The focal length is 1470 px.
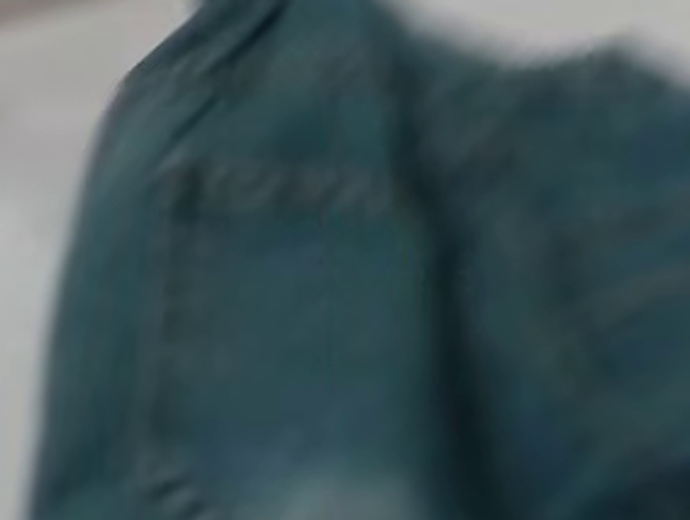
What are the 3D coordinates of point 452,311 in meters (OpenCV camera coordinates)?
(0.037, 0.018, 0.512)

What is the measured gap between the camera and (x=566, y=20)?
28.22 inches

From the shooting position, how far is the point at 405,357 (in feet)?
1.617

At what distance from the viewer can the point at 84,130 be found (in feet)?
2.276

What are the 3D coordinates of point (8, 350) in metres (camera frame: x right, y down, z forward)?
(-0.125, 0.033, 0.546)

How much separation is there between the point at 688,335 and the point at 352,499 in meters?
0.126

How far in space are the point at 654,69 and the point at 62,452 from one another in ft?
1.016

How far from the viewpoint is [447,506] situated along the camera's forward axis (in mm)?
436

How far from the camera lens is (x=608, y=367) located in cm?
47.2

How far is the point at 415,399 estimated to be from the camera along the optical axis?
0.476 meters

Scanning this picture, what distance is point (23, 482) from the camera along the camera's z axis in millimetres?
480

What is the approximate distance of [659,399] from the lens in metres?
0.455

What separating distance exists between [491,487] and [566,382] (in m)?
0.048

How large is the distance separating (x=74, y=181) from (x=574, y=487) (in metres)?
0.309

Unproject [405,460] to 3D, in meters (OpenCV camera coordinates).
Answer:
(0.019, 0.062, 0.454)

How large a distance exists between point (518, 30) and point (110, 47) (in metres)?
0.210

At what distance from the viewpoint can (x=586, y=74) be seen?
2.123 feet
